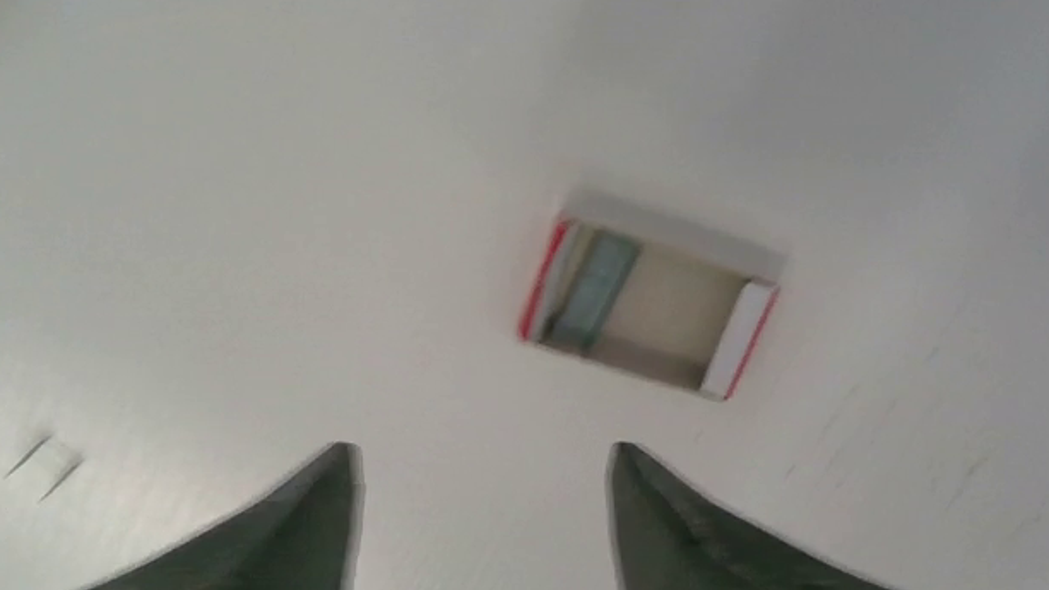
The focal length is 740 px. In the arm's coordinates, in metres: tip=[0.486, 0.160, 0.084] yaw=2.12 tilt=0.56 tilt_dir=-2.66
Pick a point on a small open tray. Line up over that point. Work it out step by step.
Small open tray: at (748, 337)
Going straight down, the gripper lands at: (470, 345)
Gap right in the image ~ 0.085 m
Gap up in the image ~ 0.002 m
Image right, in the arm's axes = (cos(yaw), sin(yaw)) = (cos(2.12), sin(2.12)) = (-0.522, 0.853)
Image up, in the arm's axes = (-sin(yaw), cos(yaw)) = (-0.853, -0.522)
Move = gap right * image right + gap up * image up = 0.085 * (-0.522, 0.853) + 0.002 * (-0.853, -0.522) = (-0.046, 0.071) m
Target = tip + move = (0.486, 0.160) + (-0.046, 0.071) = (0.440, 0.231) m
Length of the move = sqrt((-0.046)**2 + 0.071**2) = 0.085 m
Lined up before the move (within 0.02 m)? 0.085 >= 0.02, so no
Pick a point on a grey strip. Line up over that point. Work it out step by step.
Grey strip: at (598, 286)
Going straight down, the gripper lands at: (470, 345)
Gap right in the image ~ 0.038 m
Gap up in the image ~ 0.018 m
Image right, in the arm's axes = (cos(yaw), sin(yaw)) = (cos(2.12), sin(2.12)) = (-0.522, 0.853)
Image up, in the arm's axes = (-sin(yaw), cos(yaw)) = (-0.853, -0.522)
Move = gap right * image right + gap up * image up = 0.038 * (-0.522, 0.853) + 0.018 * (-0.853, -0.522) = (-0.035, 0.023) m
Target = tip + move = (0.486, 0.160) + (-0.035, 0.023) = (0.451, 0.183) m
Length of the move = sqrt((-0.035)**2 + 0.023**2) = 0.042 m
Lined up before the move (within 0.02 m)? 0.042 >= 0.02, so no
